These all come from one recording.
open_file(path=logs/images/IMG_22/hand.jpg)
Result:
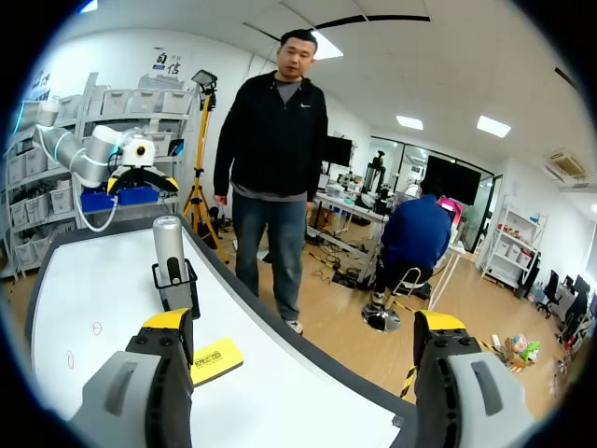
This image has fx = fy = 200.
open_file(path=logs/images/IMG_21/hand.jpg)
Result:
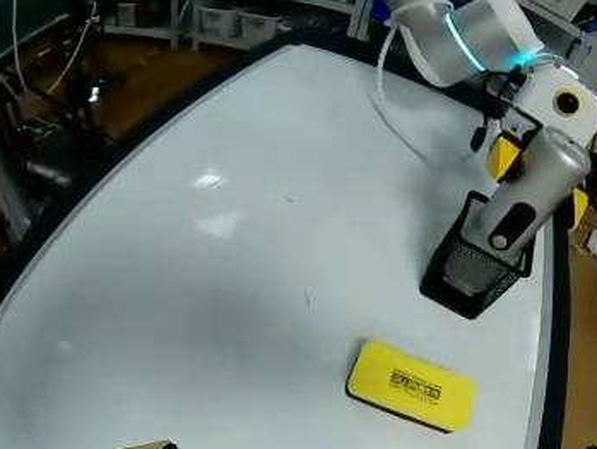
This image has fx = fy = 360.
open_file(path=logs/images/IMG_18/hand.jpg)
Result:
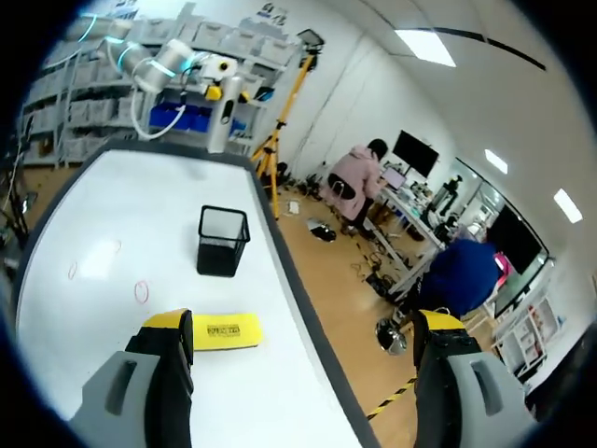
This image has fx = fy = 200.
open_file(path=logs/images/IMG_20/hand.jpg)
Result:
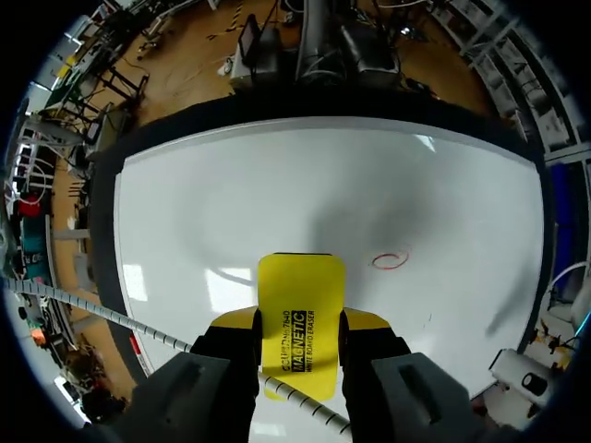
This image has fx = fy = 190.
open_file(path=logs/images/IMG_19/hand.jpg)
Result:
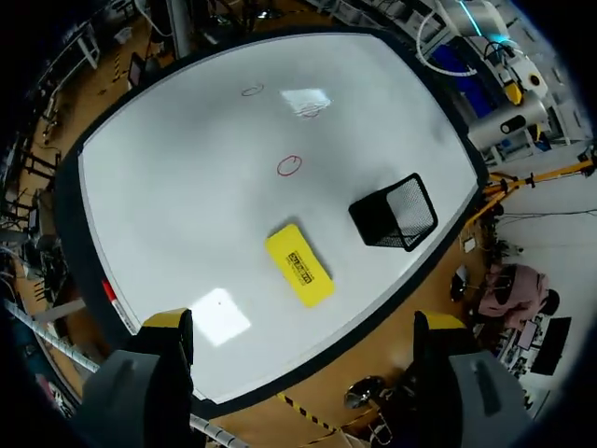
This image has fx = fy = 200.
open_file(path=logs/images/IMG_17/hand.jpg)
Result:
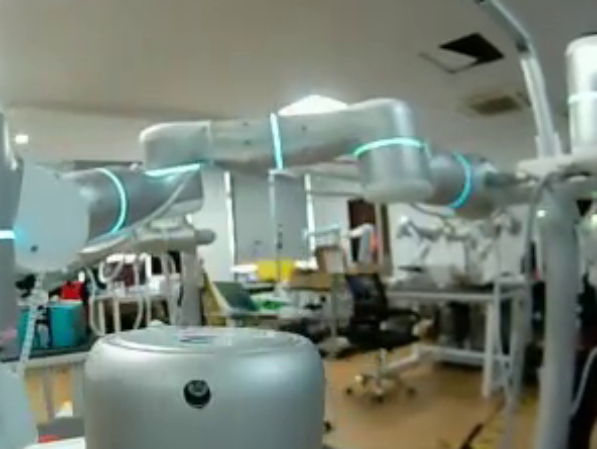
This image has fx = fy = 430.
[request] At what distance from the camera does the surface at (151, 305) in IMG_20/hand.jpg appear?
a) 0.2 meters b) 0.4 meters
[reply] a
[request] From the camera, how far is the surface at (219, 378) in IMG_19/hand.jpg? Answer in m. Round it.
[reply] 0.2 meters
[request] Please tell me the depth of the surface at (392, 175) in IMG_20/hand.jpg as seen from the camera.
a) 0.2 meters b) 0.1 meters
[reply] a
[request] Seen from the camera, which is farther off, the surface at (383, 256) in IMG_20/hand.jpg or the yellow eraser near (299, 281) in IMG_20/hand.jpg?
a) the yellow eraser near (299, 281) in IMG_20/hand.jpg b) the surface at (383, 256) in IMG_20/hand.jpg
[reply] b
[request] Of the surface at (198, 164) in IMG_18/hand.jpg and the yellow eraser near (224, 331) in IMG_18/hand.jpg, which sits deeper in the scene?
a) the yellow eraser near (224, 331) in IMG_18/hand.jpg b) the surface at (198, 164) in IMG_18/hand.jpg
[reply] b
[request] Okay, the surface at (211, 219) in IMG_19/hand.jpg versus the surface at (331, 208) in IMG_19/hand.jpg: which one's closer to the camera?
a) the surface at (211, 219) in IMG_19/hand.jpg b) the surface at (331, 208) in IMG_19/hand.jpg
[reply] a
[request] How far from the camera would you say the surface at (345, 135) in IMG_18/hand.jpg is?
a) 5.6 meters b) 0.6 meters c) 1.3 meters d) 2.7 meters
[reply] d
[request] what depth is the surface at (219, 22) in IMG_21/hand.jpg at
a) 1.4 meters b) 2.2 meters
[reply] b
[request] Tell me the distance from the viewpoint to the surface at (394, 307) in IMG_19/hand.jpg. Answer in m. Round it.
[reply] 0.3 meters
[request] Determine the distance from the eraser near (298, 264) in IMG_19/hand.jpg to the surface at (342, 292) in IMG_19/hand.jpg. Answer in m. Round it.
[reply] 0.1 meters
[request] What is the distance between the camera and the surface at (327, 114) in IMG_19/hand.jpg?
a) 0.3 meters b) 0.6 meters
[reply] a
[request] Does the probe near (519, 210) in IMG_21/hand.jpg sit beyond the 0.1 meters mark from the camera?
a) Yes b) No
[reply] a
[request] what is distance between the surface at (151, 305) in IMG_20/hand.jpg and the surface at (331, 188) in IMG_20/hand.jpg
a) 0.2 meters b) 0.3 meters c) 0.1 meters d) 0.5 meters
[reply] b
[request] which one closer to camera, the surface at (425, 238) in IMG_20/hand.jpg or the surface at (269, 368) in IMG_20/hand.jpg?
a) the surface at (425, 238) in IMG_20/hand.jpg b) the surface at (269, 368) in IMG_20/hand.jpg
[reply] b
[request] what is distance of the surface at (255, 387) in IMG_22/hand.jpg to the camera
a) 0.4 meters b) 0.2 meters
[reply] b
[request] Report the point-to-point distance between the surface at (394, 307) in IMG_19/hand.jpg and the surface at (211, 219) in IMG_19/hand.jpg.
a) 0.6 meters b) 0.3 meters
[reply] b
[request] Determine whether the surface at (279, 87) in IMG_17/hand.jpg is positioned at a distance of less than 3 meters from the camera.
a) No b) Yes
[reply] a
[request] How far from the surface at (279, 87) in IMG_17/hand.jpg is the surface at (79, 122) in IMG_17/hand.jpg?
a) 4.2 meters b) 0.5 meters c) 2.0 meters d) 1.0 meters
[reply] c
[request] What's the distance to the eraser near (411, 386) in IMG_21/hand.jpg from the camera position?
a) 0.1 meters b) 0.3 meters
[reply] b
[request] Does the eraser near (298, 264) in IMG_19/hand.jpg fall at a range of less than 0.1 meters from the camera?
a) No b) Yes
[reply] a
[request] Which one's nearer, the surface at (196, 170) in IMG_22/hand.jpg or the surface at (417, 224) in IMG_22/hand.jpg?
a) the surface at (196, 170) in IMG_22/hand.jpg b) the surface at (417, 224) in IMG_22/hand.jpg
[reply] b
